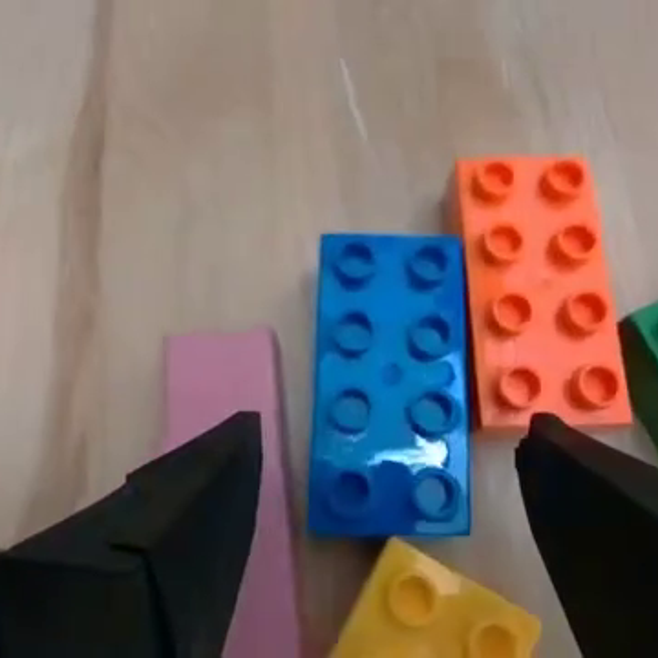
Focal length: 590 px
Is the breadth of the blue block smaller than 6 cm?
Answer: Yes
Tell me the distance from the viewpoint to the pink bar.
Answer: From the viewpoint of this photo, the pink bar is 12.8 cm away.
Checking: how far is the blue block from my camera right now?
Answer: Looking through the camera, the blue block is about 11.8 cm away.
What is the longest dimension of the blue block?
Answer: The actual length of the blue block is close to 6.2 cm.
